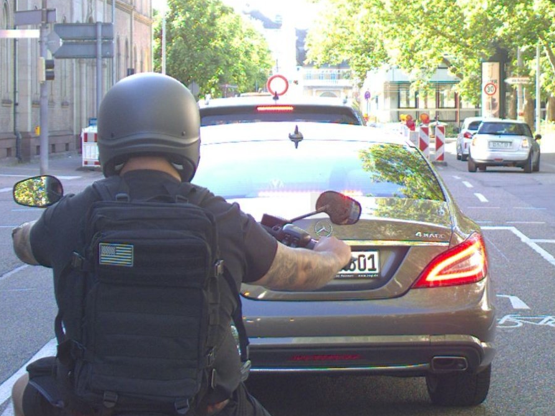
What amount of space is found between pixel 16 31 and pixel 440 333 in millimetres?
48736

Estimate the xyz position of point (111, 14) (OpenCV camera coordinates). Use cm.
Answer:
(-593, -686, 7606)

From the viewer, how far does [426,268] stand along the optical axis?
9.75 metres

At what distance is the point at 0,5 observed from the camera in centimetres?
5529

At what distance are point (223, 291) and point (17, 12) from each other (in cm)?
5328

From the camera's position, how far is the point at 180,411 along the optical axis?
16.0ft

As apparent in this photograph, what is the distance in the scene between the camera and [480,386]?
10.5 metres

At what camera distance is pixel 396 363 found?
9639mm

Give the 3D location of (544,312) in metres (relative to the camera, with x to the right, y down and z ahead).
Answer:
(1.99, 0.78, 15.93)

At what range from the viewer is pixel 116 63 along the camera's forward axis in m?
77.6

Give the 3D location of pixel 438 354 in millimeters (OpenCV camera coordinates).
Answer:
(731, 660, 9650)

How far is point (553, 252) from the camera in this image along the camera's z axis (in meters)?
22.7

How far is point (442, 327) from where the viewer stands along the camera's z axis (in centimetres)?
967

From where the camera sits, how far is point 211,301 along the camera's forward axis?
492cm
